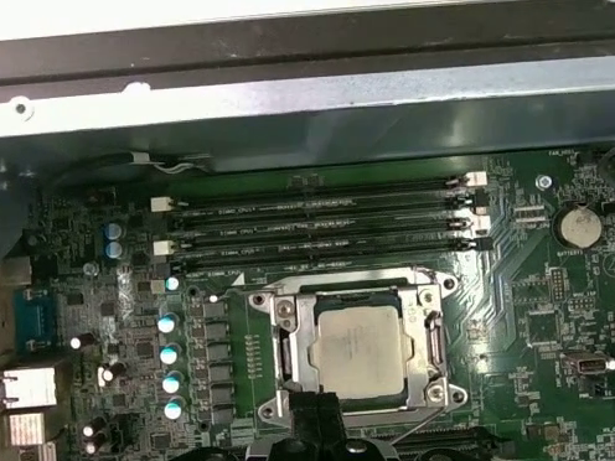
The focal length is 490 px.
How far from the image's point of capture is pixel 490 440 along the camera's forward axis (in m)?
0.23

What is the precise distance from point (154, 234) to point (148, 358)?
0.06 m

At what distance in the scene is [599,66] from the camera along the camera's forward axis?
97 mm

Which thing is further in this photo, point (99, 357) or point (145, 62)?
point (99, 357)

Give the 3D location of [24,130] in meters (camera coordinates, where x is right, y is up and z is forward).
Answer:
(-0.055, 0.019, 0.092)

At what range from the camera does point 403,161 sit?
23.8 cm

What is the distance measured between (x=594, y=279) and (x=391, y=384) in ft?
0.38

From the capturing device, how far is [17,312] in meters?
0.23

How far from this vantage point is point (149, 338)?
0.24 metres

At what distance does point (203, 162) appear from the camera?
0.730 feet

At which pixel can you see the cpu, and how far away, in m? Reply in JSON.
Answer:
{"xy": [352, 346], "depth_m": 0.236}

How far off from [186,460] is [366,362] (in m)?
0.14

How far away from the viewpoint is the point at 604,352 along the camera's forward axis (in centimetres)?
25.1

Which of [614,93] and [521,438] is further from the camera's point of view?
[521,438]

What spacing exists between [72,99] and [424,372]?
201mm

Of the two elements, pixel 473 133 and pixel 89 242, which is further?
pixel 89 242

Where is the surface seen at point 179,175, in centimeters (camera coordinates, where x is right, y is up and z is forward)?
(-6.2, 2.7, 23.3)

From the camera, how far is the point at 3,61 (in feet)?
0.30
